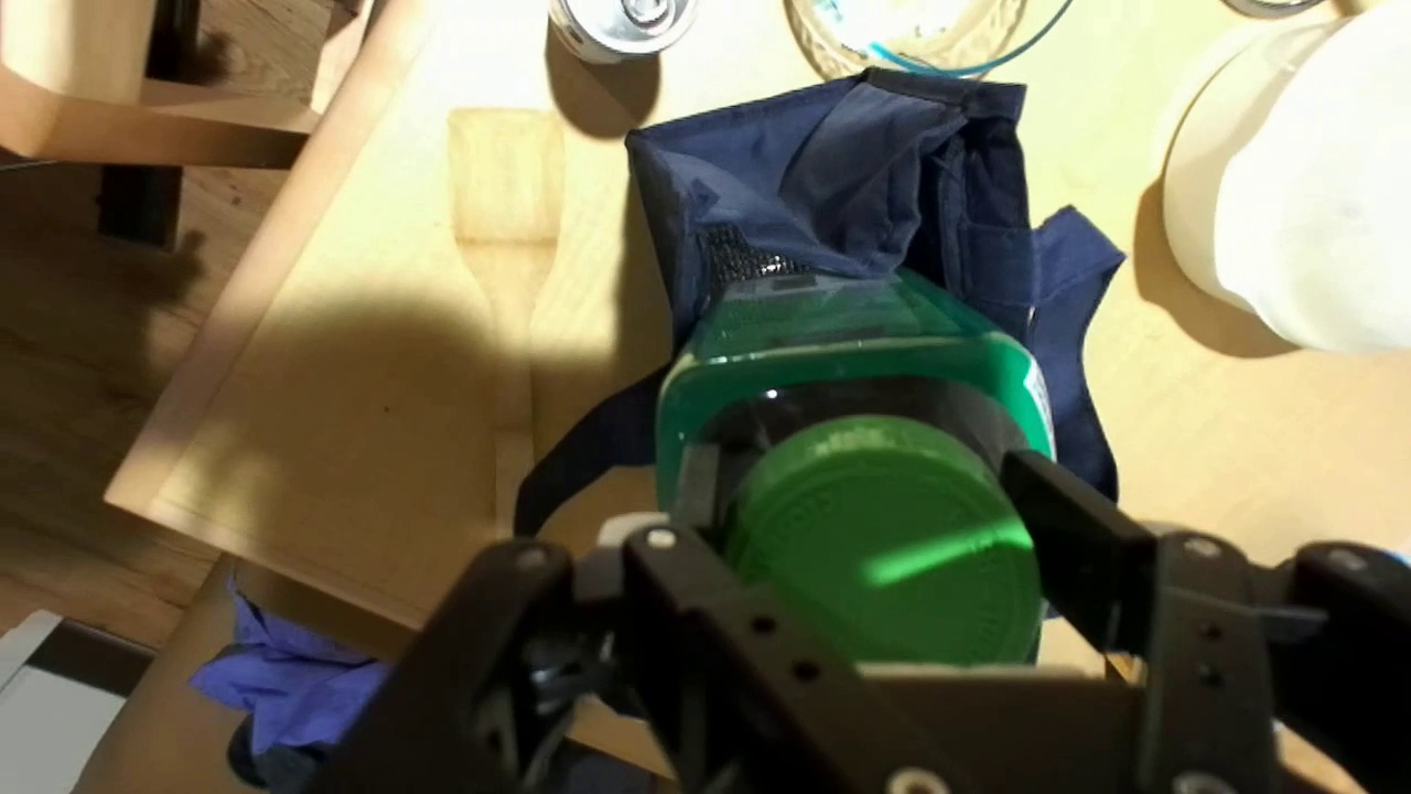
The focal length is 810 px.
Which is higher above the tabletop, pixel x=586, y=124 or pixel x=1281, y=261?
pixel x=1281, y=261

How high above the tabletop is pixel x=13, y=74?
roughly 3.9 inches

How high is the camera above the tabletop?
roughly 19.2 inches

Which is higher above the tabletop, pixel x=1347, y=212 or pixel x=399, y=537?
pixel x=1347, y=212

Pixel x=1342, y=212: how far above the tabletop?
roughly 4.2 inches

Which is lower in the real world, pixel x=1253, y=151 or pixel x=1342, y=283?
pixel x=1253, y=151

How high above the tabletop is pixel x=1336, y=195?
roughly 4.1 inches

